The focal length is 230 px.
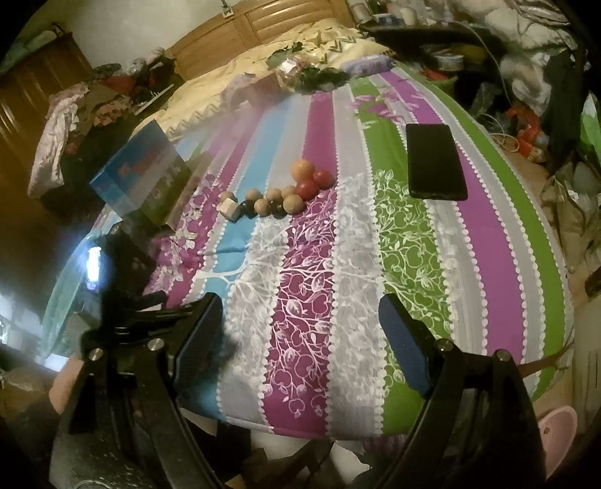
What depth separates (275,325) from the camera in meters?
0.223

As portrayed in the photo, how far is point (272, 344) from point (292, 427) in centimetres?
9.0

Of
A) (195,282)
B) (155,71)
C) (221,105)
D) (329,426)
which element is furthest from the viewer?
(155,71)

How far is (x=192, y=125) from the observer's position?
776mm

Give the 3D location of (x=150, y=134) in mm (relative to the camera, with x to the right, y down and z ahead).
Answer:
(-293, -208, 360)

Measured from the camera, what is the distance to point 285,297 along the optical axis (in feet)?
0.786

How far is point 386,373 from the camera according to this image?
0.524 ft

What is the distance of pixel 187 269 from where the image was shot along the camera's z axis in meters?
0.332

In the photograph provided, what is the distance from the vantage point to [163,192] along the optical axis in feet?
1.312

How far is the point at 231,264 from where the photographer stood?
30.2cm

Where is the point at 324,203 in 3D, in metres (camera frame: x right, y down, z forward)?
(0.037, -0.048, 0.304)

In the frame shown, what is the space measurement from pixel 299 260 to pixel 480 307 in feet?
0.647

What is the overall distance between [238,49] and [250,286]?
72.36 inches

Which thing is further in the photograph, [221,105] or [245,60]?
[245,60]

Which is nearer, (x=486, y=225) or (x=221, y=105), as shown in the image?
(x=486, y=225)

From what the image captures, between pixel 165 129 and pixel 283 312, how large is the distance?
0.980m

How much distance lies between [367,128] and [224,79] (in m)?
0.983

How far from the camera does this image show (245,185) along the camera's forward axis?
39.8cm

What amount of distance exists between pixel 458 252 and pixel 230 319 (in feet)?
0.838

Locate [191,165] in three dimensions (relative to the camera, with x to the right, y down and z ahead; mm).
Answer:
(-258, -179, 503)

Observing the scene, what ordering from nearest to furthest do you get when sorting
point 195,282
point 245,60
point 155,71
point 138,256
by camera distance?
point 195,282 → point 138,256 → point 245,60 → point 155,71

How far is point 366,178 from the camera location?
0.969 ft

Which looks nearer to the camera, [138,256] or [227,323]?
[227,323]
